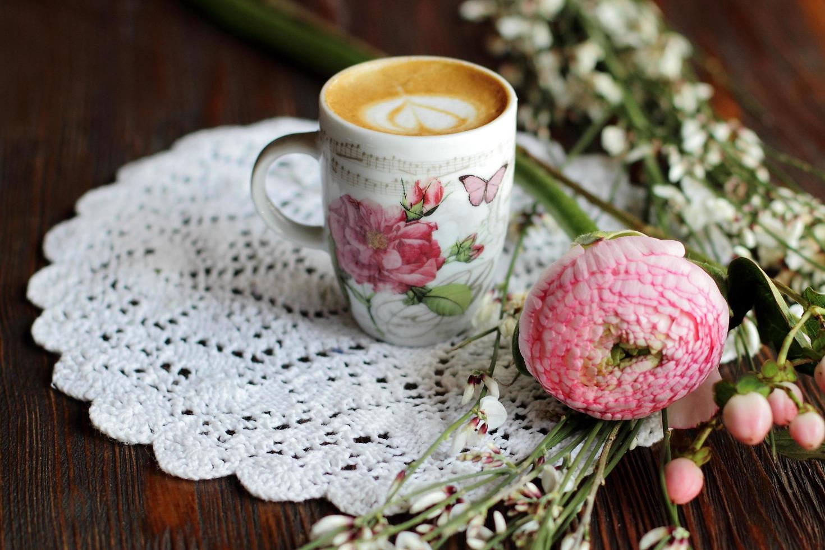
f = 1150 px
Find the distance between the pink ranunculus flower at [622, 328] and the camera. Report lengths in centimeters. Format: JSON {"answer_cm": 38.2}
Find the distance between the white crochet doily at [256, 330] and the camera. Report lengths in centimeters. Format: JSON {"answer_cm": 48.0}
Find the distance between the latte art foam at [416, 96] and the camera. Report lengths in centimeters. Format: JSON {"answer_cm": 45.9}
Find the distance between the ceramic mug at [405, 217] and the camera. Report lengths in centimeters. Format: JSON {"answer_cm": 43.0}
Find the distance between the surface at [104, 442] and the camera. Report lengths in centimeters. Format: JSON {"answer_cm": 42.5}
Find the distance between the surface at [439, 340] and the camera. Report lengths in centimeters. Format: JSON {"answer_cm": 47.9}
